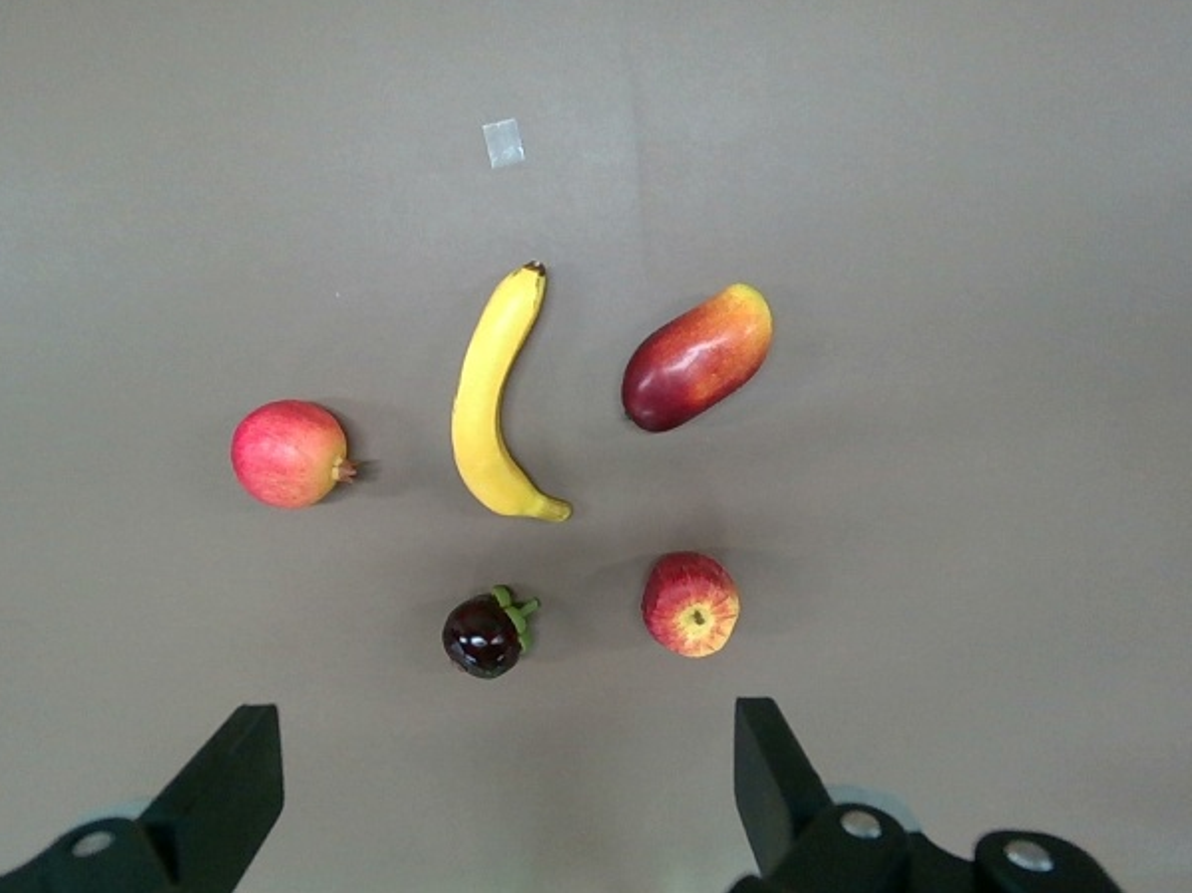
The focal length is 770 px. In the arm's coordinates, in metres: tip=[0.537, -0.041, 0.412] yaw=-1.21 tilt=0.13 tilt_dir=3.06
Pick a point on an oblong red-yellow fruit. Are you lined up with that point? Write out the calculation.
Oblong red-yellow fruit: at (699, 358)
Spot straight below the gripper: (579, 396)
Offset right in the image ≈ 0.081 m
Offset up in the image ≈ 0.034 m
Image right, in the arm's axes = (cos(yaw), sin(yaw)) = (cos(-1.21), sin(-1.21)) = (0.353, -0.936)
Image up, in the arm's axes = (-sin(yaw), cos(yaw)) = (0.936, 0.353)
Move = offset right * image right + offset up * image up = 0.081 * (0.353, -0.936) + 0.034 * (0.936, 0.353) = (0.060, -0.064) m
Target = tip + move = (0.537, -0.041) + (0.060, -0.064) = (0.597, -0.105) m
Length of the move = sqrt(0.060^2 + (-0.064)^2) = 0.088 m
Lined up (within 0.02 m)? 0.088 >= 0.02, so no
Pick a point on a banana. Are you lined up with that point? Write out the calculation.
Banana: at (490, 474)
Spot straight below the gripper: (579, 396)
Offset right in the image ≈ -0.063 m
Offset up in the image ≈ -0.050 m
Image right, in the arm's axes = (cos(yaw), sin(yaw)) = (cos(-1.21), sin(-1.21)) = (0.353, -0.936)
Image up, in the arm's axes = (-sin(yaw), cos(yaw)) = (0.936, 0.353)
Move = offset right * image right + offset up * image up = -0.063 * (0.353, -0.936) + (-0.050) * (0.936, 0.353) = (-0.069, 0.041) m
Target = tip + move = (0.537, -0.041) + (-0.069, 0.041) = (0.468, 0.000) m
Length of the move = sqrt((-0.069)^2 + 0.041^2) = 0.080 m
Lined up (within 0.02 m)? 0.080 >= 0.02, so no
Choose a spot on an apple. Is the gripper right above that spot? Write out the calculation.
Apple: at (689, 607)
Spot straight below the gripper: (579, 396)
Offset right in the image ≈ 0.076 m
Offset up in the image ≈ -0.140 m
Image right, in the arm's axes = (cos(yaw), sin(yaw)) = (cos(-1.21), sin(-1.21)) = (0.353, -0.936)
Image up, in the arm's axes = (-sin(yaw), cos(yaw)) = (0.936, 0.353)
Move = offset right * image right + offset up * image up = 0.076 * (0.353, -0.936) + (-0.140) * (0.936, 0.353) = (-0.104, -0.121) m
Target = tip + move = (0.537, -0.041) + (-0.104, -0.121) = (0.433, -0.162) m
Length of the move = sqrt((-0.104)^2 + (-0.121)^2) = 0.160 m
Lined up (within 0.02 m)? 0.160 >= 0.02, so no
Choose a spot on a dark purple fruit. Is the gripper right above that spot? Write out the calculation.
Dark purple fruit: at (486, 629)
Spot straight below the gripper: (579, 396)
Offset right in the image ≈ -0.069 m
Offset up in the image ≈ -0.162 m
Image right, in the arm's axes = (cos(yaw), sin(yaw)) = (cos(-1.21), sin(-1.21)) = (0.353, -0.936)
Image up, in the arm's axes = (-sin(yaw), cos(yaw)) = (0.936, 0.353)
Move = offset right * image right + offset up * image up = -0.069 * (0.353, -0.936) + (-0.162) * (0.936, 0.353) = (-0.176, 0.007) m
Target = tip + move = (0.537, -0.041) + (-0.176, 0.007) = (0.361, -0.034) m
Length of the move = sqrt((-0.176)^2 + 0.007^2) = 0.176 m
Lined up (within 0.02 m)? 0.176 >= 0.02, so no
